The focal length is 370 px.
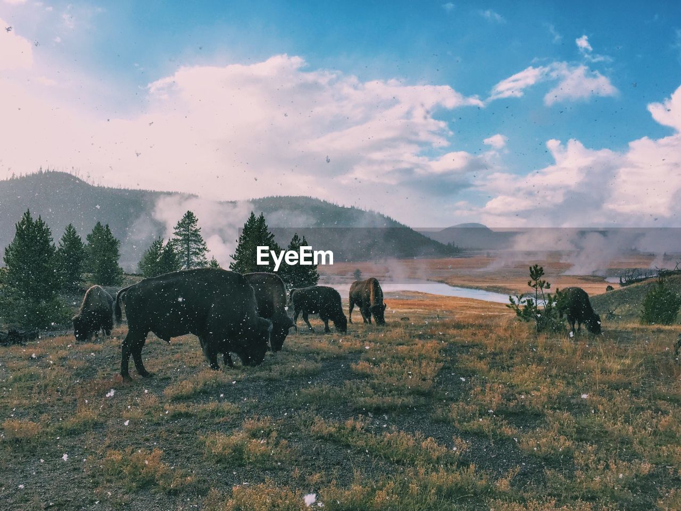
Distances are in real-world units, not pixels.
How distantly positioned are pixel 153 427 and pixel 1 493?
2593 mm

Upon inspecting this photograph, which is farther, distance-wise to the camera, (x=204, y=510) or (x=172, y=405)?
(x=172, y=405)

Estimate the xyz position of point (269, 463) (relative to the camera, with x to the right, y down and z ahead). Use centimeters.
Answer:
(-124, 364, 646)

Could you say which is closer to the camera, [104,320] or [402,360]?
[402,360]

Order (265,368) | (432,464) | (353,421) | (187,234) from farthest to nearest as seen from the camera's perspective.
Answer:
(187,234), (265,368), (353,421), (432,464)

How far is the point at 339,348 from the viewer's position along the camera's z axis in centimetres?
1548

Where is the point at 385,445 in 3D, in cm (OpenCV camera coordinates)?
(87, 367, 714)

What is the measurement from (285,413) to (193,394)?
296cm

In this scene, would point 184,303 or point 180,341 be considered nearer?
point 184,303

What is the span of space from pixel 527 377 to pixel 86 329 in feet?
68.4

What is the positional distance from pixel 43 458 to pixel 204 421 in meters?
2.84

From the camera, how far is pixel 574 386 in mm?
10297

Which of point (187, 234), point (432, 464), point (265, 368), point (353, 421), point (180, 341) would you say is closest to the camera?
point (432, 464)

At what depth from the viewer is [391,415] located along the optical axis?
8.77 meters

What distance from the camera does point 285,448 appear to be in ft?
22.7

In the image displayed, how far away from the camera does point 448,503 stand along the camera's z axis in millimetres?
5352

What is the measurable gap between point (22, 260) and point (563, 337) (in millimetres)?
37045

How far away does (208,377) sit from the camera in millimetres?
10859

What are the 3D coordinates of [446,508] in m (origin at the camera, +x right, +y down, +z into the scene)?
(1.51, 3.59, 5.25)

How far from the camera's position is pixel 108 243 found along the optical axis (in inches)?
2146

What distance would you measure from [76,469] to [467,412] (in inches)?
313

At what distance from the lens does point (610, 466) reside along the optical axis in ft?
20.5

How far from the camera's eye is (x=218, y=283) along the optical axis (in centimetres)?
1147
